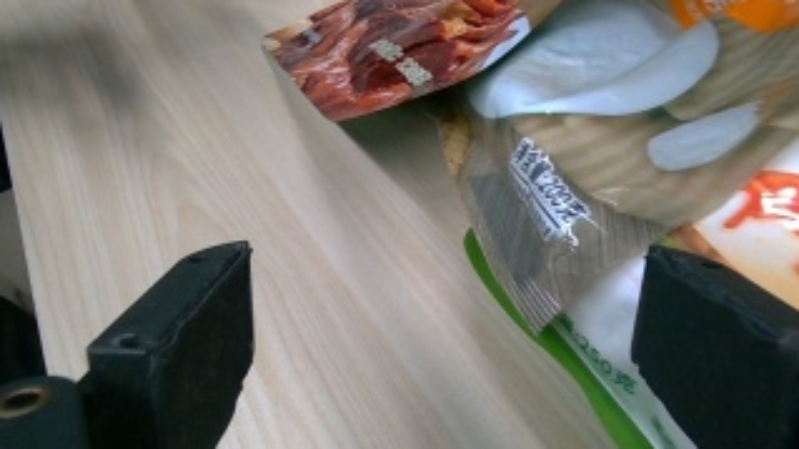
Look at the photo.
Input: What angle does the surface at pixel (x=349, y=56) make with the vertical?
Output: ~68 degrees
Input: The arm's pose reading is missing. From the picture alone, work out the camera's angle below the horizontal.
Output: ~51 degrees
